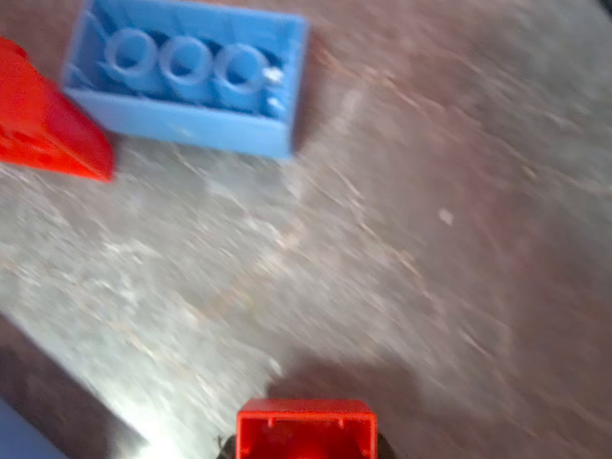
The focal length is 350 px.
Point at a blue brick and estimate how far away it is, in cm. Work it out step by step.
Location: (175, 71)
Edge pixels: (67, 56), (300, 88)
Size in pixels = sqrt((300 - 67)**2 + (88 - 56)**2) = 235 px
Actual size ~ 6.5 cm
Distance = focal length * actual size / size in pixels = 350 * 6.5 / 235 = 9.7 cm
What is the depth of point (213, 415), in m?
0.103
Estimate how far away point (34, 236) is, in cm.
11.3
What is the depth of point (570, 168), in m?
0.112
